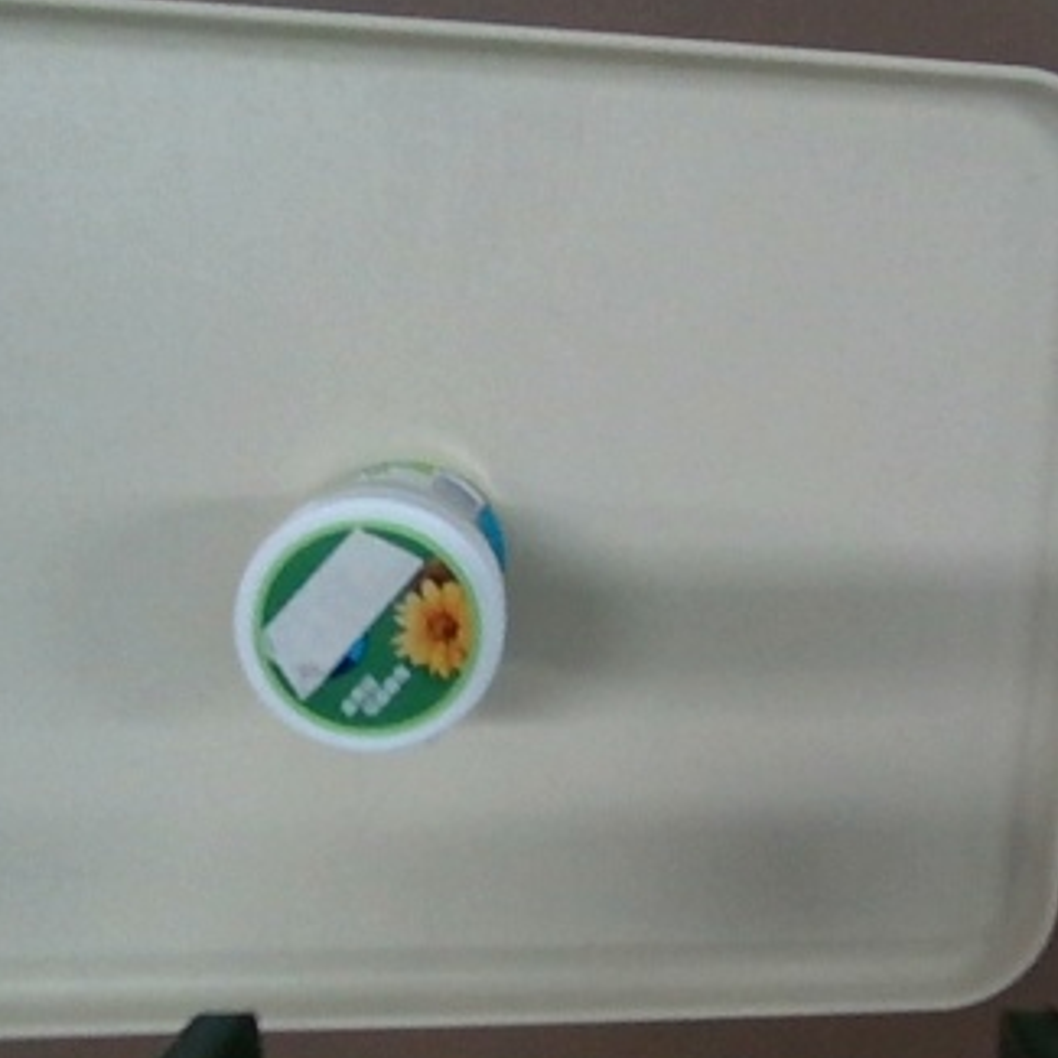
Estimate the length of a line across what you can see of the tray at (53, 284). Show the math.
Actual size: about 27.3 cm
Edge pixels: (395, 21), (395, 1023)
Size in the image = 1023 - 21 = 1002 px
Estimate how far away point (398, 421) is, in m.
0.331
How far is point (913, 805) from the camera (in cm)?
37.4
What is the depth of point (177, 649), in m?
0.334
